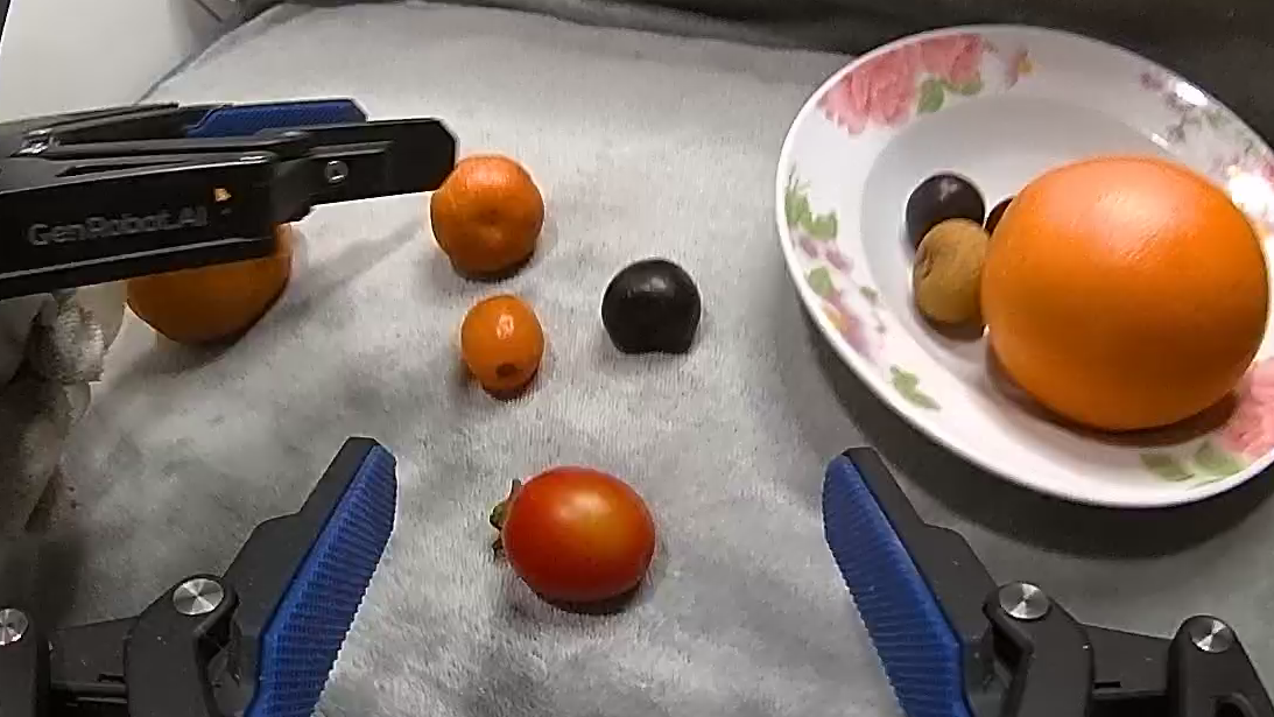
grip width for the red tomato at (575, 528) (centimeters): 3.4
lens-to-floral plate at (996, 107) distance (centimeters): 21.8
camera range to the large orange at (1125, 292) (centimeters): 11.7
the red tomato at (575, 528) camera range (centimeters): 14.4
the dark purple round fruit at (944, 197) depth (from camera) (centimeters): 18.8
